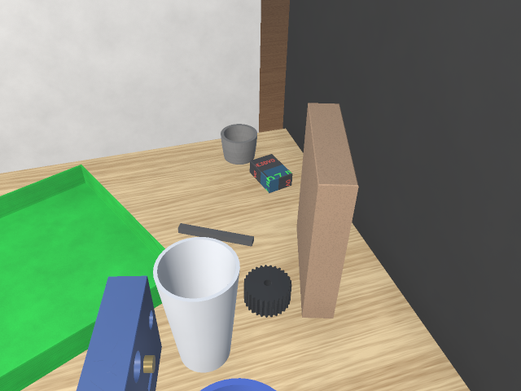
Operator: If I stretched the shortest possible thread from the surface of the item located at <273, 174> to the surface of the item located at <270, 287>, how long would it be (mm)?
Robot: 145
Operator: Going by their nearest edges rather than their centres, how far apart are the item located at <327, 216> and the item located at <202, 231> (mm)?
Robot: 50
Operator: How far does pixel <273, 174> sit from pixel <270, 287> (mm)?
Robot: 187
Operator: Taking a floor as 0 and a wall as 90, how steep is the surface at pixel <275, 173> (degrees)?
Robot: 0
